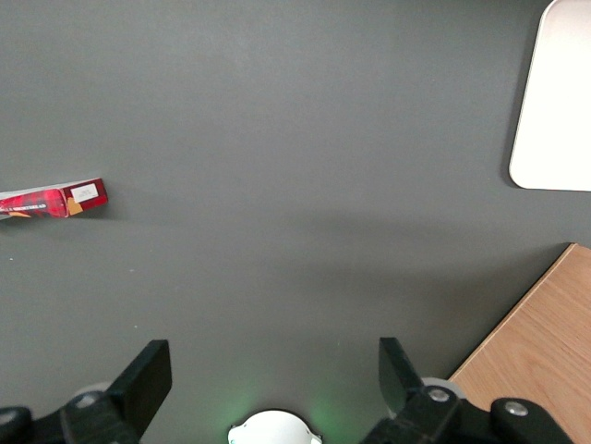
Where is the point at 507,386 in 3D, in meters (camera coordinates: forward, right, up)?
(0.549, 0.323, -0.246)

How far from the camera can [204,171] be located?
568 millimetres

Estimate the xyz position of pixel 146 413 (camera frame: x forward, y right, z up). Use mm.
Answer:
(126, -54, -66)

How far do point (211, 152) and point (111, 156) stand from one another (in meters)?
0.161

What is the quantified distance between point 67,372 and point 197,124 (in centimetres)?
54.4

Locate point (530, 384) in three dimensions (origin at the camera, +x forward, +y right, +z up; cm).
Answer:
(51.9, 33.9, -22.9)

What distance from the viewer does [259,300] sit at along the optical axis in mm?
635

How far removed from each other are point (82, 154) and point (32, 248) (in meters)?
0.197

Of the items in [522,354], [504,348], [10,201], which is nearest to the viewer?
[10,201]

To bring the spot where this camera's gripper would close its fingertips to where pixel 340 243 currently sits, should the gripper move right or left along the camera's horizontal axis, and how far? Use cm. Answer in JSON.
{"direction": "right", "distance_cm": 8.2}

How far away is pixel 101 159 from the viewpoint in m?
0.565

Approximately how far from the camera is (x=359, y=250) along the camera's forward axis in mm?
603

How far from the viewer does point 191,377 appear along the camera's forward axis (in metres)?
0.687

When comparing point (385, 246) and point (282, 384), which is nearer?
point (385, 246)

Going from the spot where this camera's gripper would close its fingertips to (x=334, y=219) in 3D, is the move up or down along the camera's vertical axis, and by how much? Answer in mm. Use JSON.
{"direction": "up", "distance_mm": 64}

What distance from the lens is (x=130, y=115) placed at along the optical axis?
0.544 meters

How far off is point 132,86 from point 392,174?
417 millimetres

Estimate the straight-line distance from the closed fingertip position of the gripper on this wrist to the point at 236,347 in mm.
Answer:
539

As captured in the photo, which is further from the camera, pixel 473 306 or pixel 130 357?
pixel 130 357

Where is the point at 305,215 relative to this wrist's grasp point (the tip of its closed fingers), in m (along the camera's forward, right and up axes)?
(0.423, 0.024, 0.072)

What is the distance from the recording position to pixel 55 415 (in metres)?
0.105

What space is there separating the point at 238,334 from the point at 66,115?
45.6 centimetres

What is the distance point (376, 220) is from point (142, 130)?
395 mm

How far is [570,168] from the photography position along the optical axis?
554 mm

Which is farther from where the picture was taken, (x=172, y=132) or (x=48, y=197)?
(x=172, y=132)

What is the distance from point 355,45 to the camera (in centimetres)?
51.0

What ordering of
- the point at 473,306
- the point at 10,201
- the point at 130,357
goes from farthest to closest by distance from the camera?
1. the point at 130,357
2. the point at 473,306
3. the point at 10,201
